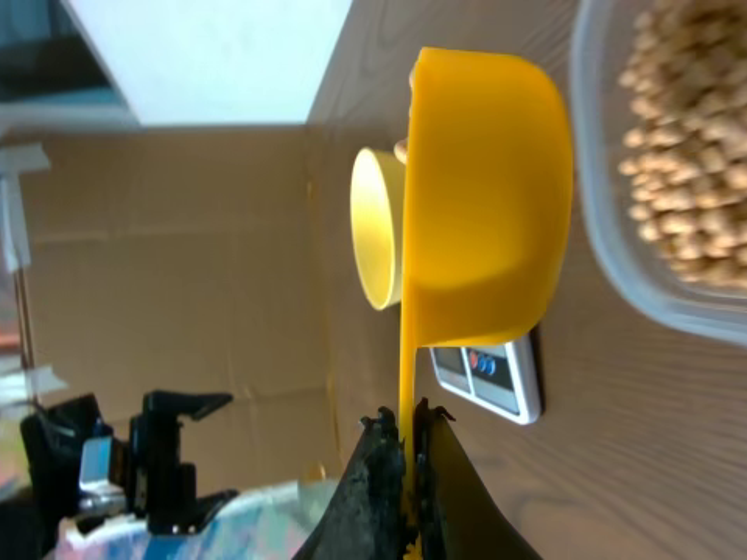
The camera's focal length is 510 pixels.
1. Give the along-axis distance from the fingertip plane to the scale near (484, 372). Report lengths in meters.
0.237 meters
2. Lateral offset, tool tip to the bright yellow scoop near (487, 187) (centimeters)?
right: 1.7 centimeters
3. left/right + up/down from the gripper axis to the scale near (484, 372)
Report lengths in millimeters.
right: 67 millimeters, down: 146 millimeters
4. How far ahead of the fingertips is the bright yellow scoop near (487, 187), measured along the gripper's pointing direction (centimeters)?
1.6 centimeters
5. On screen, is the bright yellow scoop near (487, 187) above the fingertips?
yes
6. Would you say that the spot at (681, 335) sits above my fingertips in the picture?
yes
